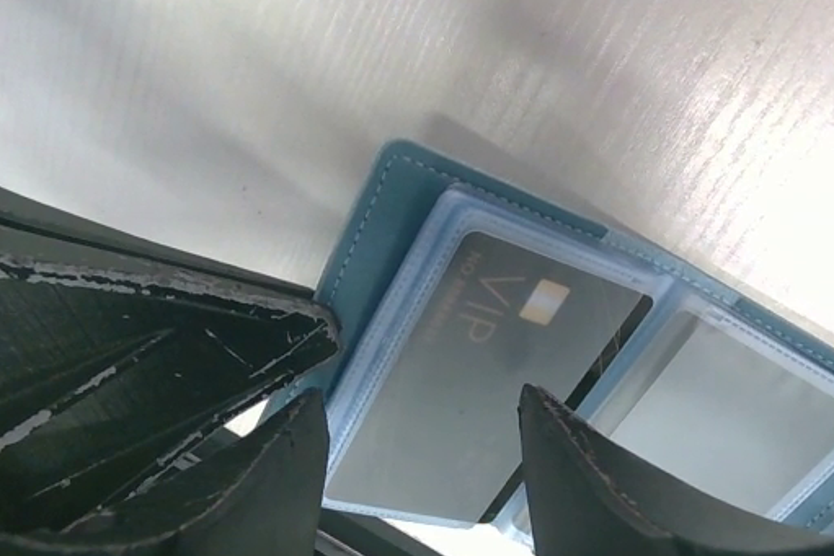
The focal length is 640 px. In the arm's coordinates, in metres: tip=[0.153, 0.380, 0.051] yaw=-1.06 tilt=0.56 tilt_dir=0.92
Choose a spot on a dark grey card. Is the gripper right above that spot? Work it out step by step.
Dark grey card: at (513, 317)
Spot straight below the gripper: (428, 391)
Gap right in the image ≈ 0.018 m
Gap up in the image ≈ 0.018 m
Image right, in the arm's axes = (cos(yaw), sin(yaw)) = (cos(-1.06), sin(-1.06)) = (0.489, -0.872)
Image up, in the arm's axes = (-sin(yaw), cos(yaw)) = (0.872, 0.489)
Move = gap right × image right + gap up × image up = 0.018 × (0.489, -0.872) + 0.018 × (0.872, 0.489) = (0.024, -0.007) m
New position = tip + move = (0.153, 0.380) + (0.024, -0.007) = (0.177, 0.373) m
Length of the move = √(0.024² + (-0.007)²) = 0.025 m
Lined up (within 0.02 m)? 0.025 ≥ 0.02, so no
